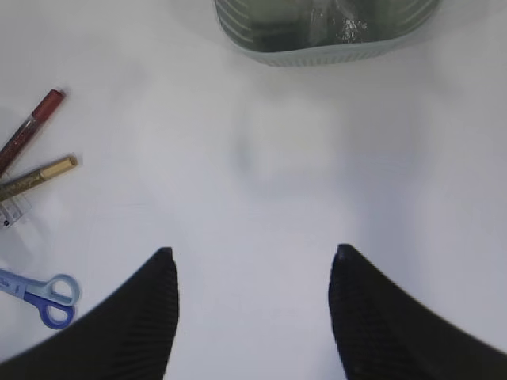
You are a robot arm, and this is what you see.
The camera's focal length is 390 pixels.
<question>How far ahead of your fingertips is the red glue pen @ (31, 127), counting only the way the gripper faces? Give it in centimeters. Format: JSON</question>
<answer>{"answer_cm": 27.0}</answer>
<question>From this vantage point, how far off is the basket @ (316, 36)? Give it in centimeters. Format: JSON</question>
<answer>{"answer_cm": 34.0}</answer>
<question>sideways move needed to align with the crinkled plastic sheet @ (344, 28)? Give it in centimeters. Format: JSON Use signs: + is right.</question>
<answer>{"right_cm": 8.4}</answer>
